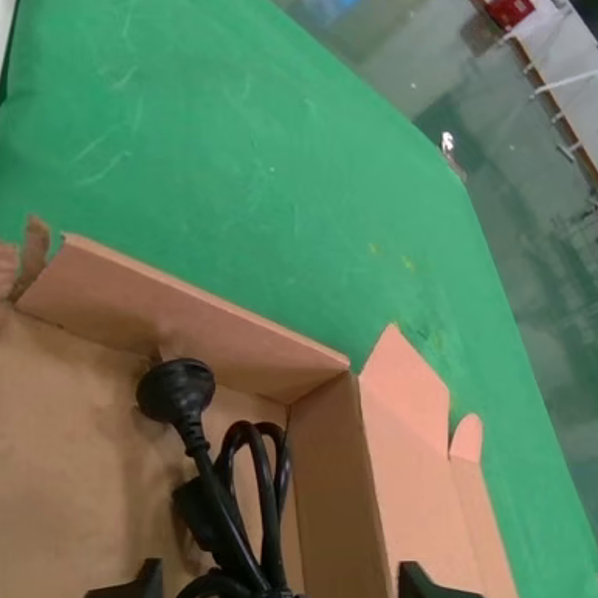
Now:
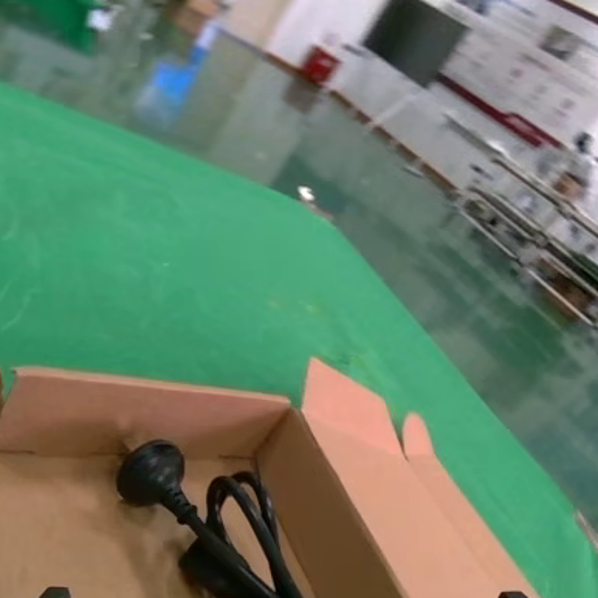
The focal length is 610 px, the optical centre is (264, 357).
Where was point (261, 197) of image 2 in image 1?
[398, 129]
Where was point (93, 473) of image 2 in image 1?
[117, 369]
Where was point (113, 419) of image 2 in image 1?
[155, 320]
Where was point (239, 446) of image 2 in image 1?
[279, 391]
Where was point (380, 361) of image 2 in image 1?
[459, 346]
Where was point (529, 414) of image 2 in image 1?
[586, 440]
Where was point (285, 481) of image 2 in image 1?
[314, 443]
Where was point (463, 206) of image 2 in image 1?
out of view
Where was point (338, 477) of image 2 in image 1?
[370, 463]
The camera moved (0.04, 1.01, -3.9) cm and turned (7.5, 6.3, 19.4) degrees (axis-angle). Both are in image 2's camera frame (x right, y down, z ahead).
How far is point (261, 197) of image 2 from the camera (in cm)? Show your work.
Match in image 1: (398, 129)
Lens distortion: small
Corrected for the turn = (398, 129) rotated by (-7.5, -6.3, -19.4) degrees = (261, 198)
Parallax in y = 198 - 197 = 1 px, too small to triangulate
Depth by eye ≈ 83.7 cm
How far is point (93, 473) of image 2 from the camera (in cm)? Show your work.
Match in image 1: (117, 369)
Lens distortion: small
Corrected for the turn = (117, 369) rotated by (-7.5, -6.3, -19.4) degrees = (69, 512)
Parallax in y = 512 - 473 = 39 px
Pixels from centre = 512 - 357 = 155 px
Depth = (focal length × move down - pixels from centre × move ahead) / parallax = (610 × 1.01 - 155 × (-3.9)) / 39 = (616.1 - (-604.5)) / 39 = 1220.6 / 39 = 31.3 cm
